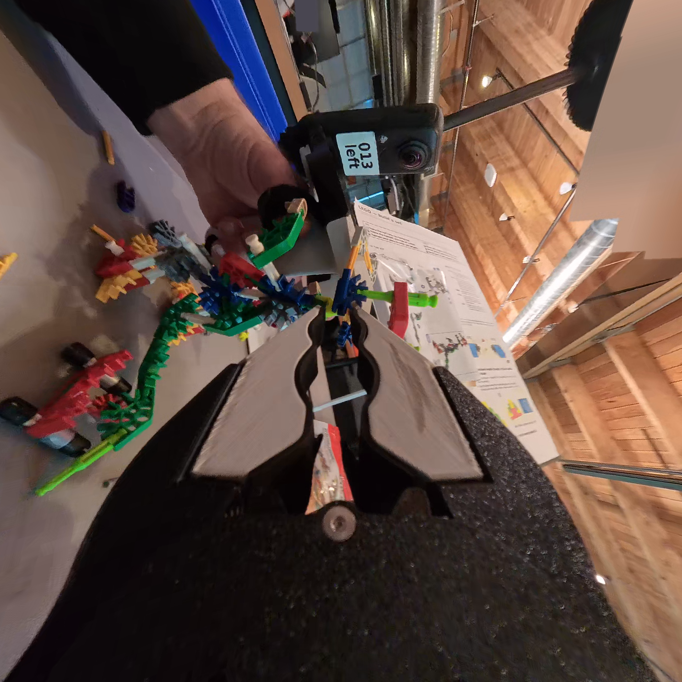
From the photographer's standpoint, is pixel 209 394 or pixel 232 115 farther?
pixel 232 115

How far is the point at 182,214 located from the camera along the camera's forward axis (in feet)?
0.953

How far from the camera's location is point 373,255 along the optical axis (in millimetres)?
386

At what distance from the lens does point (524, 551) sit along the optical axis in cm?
5.1

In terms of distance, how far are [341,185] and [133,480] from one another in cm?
16.6

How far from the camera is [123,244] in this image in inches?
7.87

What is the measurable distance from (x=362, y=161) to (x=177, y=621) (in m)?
0.271

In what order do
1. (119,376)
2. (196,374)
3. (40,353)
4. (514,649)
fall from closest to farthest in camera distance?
(514,649) → (40,353) → (119,376) → (196,374)

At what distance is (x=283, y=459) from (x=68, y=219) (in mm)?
207

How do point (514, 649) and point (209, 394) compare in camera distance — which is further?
point (209, 394)

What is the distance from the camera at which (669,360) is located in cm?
272.6

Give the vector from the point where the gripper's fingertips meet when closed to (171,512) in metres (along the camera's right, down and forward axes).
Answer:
(-0.034, 0.049, -0.096)

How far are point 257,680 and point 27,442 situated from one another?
15.2 cm

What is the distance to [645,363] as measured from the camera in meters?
2.871

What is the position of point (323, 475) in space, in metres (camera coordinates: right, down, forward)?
(-0.029, 0.220, 0.468)

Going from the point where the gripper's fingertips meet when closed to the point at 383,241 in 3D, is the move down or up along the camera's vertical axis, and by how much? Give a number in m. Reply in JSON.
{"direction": "up", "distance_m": 0.142}

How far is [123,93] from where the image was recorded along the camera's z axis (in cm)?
18.8

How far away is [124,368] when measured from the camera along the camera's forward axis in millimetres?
179

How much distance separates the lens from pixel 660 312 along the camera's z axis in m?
2.692

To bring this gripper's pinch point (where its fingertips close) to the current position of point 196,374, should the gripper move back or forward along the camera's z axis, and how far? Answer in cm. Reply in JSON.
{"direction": "forward", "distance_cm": 9.1}

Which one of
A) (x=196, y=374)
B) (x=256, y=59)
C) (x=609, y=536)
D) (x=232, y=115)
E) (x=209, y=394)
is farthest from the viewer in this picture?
(x=609, y=536)

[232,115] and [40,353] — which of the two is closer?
[40,353]

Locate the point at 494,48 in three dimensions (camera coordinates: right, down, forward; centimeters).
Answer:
(208.2, -395.4, 386.8)

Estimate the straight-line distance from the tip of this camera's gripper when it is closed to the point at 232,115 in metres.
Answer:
0.166

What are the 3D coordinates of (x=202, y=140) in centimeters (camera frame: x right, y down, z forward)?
(-9.8, -14.1, 20.1)

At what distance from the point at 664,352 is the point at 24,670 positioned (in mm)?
4165

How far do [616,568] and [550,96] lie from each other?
20.710 ft
